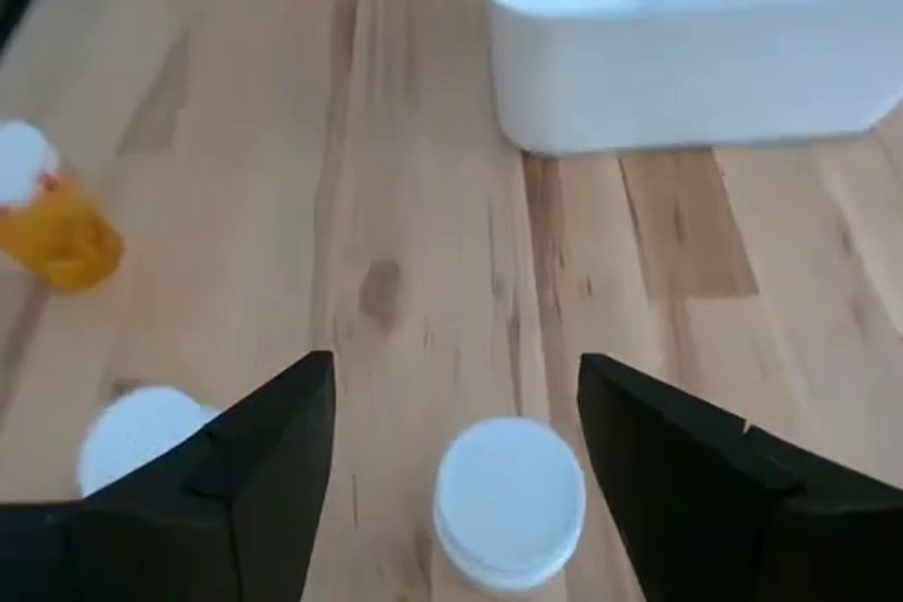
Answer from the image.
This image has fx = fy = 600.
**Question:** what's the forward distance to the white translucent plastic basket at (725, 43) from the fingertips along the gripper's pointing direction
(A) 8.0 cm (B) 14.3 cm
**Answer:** (B) 14.3 cm

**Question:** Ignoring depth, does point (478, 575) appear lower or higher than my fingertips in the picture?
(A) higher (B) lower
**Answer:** (B) lower

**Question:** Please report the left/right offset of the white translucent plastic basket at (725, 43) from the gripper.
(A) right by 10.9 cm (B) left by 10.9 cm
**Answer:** (A) right by 10.9 cm

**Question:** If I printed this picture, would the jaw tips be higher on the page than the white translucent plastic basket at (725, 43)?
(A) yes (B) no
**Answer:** (B) no

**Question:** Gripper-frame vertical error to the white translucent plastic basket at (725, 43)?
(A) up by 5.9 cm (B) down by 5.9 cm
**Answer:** (A) up by 5.9 cm

